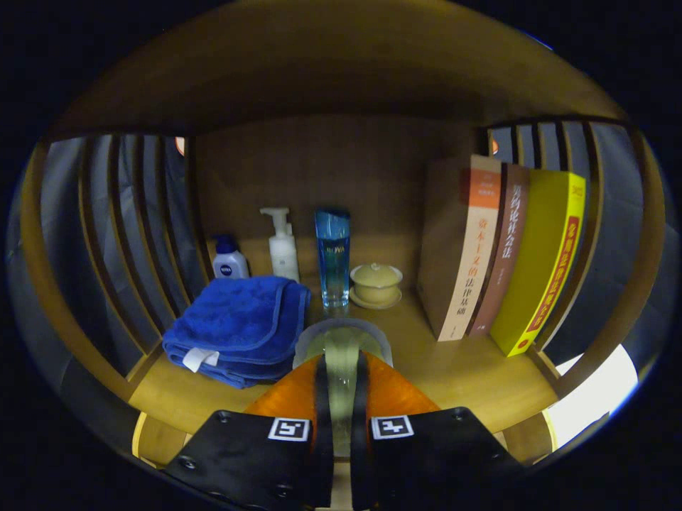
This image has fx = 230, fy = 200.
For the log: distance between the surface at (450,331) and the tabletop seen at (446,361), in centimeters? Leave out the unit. 5.2
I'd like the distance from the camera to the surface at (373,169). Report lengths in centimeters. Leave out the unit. 37.5
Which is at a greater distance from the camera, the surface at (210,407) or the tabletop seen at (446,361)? tabletop seen at (446,361)
